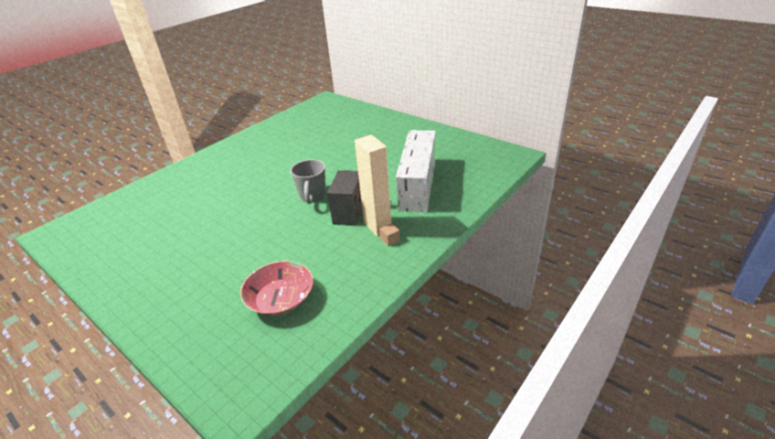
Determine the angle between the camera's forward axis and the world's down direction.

53°

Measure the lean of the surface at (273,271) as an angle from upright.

34°

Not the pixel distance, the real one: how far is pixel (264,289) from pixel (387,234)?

9.7 inches

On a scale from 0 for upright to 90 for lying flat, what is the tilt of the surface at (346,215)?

0°

